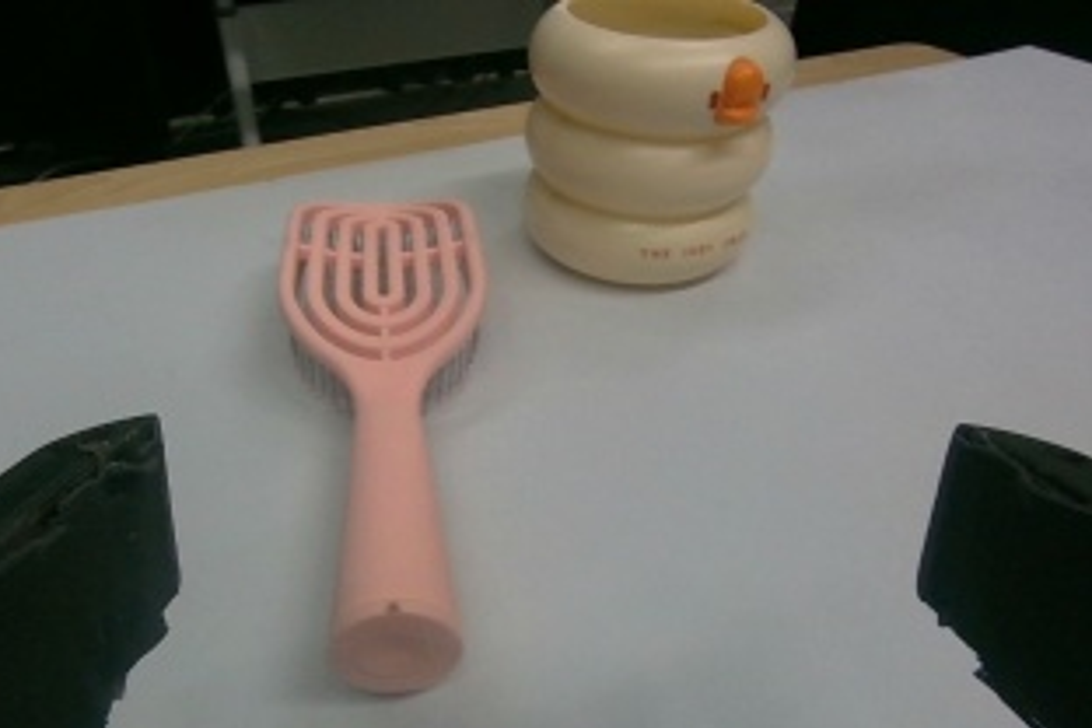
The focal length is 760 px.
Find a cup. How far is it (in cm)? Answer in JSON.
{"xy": [663, 75], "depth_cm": 26.6}
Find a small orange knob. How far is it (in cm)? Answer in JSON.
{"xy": [736, 103], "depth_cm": 26.8}
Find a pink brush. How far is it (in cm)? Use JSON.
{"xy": [379, 267], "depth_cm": 28.0}
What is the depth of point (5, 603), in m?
0.060
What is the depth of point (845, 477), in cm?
24.5
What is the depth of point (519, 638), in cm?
20.1
